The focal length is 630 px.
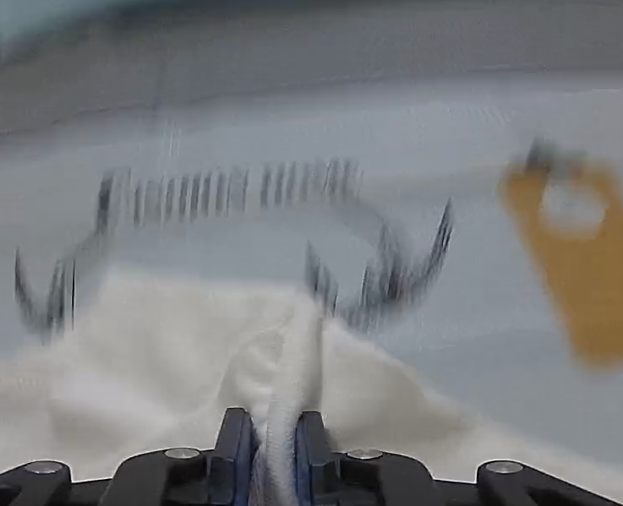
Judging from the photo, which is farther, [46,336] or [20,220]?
[20,220]

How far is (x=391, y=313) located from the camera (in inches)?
9.03

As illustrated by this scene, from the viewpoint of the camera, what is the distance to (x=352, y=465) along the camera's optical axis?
0.099m

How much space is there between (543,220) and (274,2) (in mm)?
280

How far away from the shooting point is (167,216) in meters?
0.281

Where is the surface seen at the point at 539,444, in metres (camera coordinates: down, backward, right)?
(0.059, -0.185, 0.072)

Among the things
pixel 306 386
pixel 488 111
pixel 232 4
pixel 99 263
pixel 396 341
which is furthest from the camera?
pixel 232 4

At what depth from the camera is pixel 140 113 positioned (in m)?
0.350

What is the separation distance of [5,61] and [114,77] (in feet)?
0.392

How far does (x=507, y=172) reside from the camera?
28.4 centimetres

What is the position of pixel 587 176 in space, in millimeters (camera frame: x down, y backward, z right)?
(-36, -278, 129)

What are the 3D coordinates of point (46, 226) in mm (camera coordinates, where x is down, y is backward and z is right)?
(-13, -285, -125)

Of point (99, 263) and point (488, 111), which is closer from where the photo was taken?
point (99, 263)

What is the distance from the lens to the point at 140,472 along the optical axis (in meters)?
0.087

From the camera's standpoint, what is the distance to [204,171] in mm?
303

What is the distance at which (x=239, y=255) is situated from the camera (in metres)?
0.259

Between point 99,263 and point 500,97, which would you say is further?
point 500,97

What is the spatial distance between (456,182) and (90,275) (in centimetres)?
16.5

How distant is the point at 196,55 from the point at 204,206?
0.517 feet

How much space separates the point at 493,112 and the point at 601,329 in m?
0.145

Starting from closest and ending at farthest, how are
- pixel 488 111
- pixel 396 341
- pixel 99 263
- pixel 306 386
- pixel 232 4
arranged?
1. pixel 306 386
2. pixel 396 341
3. pixel 99 263
4. pixel 488 111
5. pixel 232 4

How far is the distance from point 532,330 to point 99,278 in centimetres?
17.2

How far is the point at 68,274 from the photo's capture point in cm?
26.0
